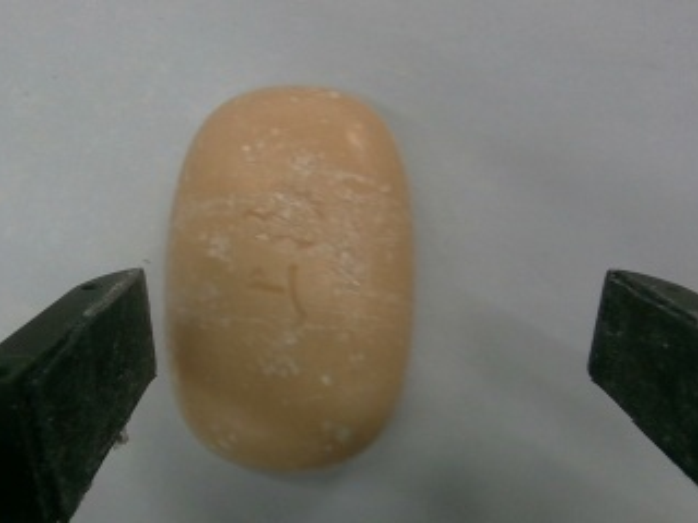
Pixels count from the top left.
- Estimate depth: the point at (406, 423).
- About 12 cm.
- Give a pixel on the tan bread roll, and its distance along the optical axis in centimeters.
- (293, 271), 10 cm
